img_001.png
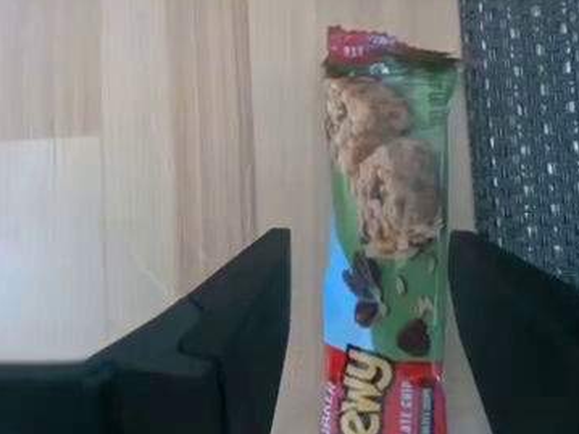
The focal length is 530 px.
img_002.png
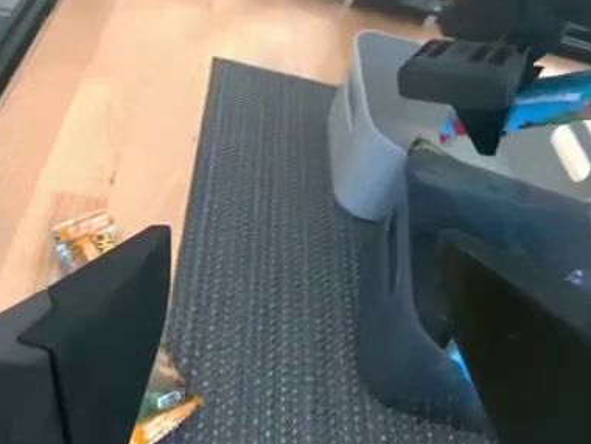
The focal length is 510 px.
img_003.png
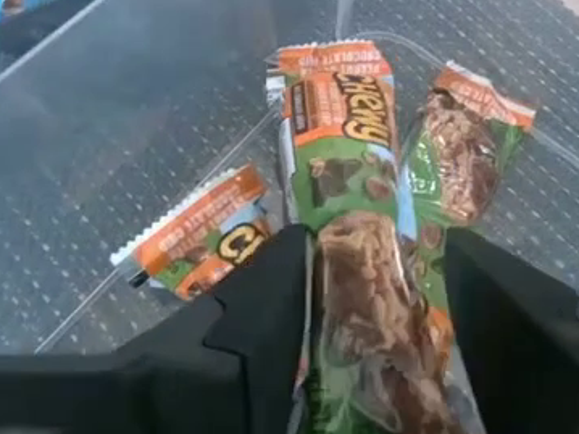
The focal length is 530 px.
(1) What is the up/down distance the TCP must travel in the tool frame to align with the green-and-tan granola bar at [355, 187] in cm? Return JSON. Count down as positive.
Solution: {"down_cm": -1.3}
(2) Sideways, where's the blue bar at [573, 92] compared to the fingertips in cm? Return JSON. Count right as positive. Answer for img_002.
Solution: {"right_cm": 16.5}
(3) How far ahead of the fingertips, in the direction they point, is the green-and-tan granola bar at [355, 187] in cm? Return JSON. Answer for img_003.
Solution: {"answer_cm": 0.7}
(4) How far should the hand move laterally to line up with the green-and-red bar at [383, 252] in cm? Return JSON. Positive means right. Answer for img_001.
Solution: {"right_cm": 0.1}
